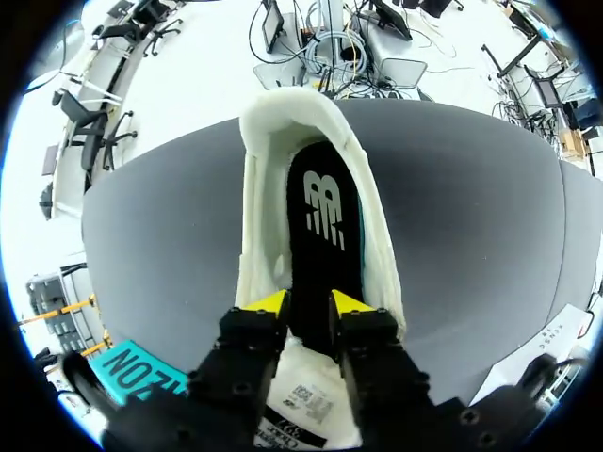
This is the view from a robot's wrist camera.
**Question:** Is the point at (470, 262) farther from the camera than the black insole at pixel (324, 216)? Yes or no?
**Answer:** yes

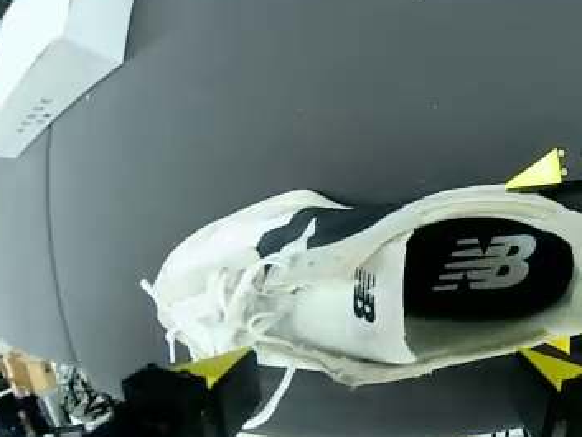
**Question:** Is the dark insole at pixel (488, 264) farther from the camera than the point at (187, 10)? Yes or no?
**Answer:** no

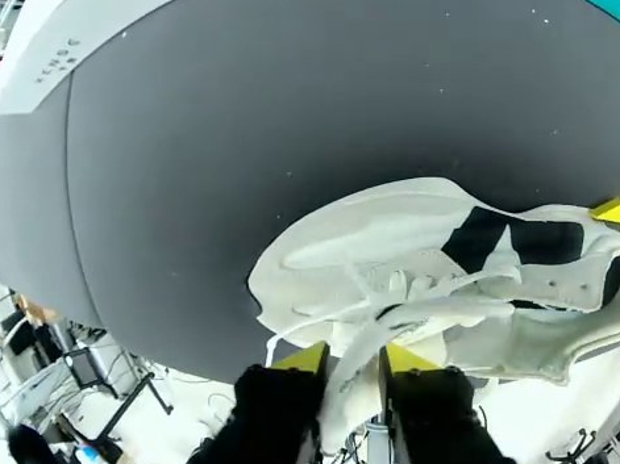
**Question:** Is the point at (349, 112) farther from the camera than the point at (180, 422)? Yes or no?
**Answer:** no

